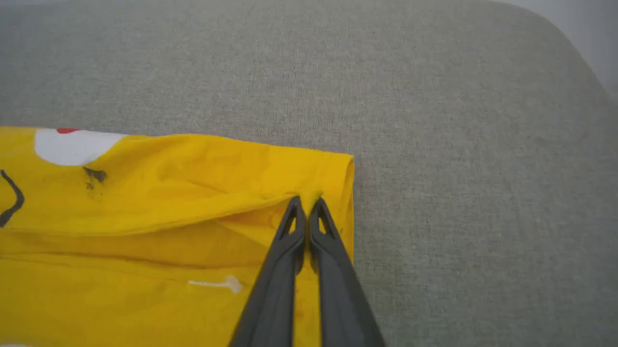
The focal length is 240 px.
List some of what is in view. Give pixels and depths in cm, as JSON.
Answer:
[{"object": "garment", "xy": [169, 193], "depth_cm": 13.8}]

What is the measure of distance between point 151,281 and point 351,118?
15.9cm

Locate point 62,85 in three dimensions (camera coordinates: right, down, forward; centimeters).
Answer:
(-21.6, -7.7, 19.9)

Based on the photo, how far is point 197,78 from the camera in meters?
0.197

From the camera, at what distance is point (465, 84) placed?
19.6 centimetres

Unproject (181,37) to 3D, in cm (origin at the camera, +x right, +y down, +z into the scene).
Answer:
(-12.2, -13.1, 22.7)

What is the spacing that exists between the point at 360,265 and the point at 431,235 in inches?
1.82

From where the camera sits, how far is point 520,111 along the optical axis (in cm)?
18.4

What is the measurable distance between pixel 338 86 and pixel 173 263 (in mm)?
166

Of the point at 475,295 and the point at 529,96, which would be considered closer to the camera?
the point at 475,295

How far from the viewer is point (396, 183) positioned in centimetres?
15.4

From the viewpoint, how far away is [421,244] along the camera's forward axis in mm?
138

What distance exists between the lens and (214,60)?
8.19 inches

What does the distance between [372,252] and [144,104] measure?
0.200 m

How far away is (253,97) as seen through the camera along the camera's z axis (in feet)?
0.612

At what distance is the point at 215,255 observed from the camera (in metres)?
0.129

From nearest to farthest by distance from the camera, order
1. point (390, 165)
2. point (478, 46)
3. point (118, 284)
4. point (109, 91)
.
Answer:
point (118, 284), point (390, 165), point (109, 91), point (478, 46)

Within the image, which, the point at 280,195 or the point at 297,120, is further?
the point at 297,120
